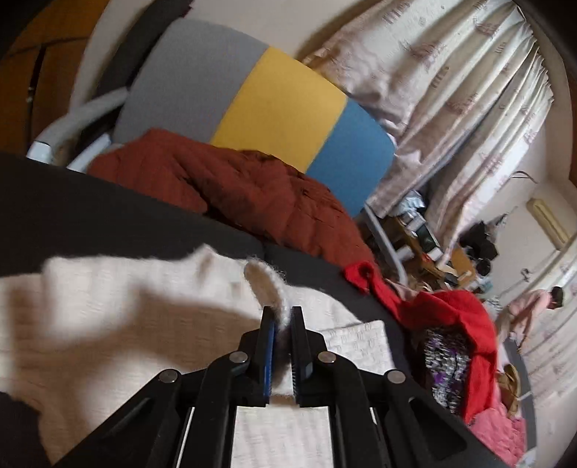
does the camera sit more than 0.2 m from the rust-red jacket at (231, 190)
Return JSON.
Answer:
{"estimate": true}
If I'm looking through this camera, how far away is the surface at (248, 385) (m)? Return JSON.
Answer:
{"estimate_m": 0.059}
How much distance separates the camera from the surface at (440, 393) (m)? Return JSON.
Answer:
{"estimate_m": 0.337}
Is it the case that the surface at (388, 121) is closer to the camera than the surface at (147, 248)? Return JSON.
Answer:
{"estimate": false}
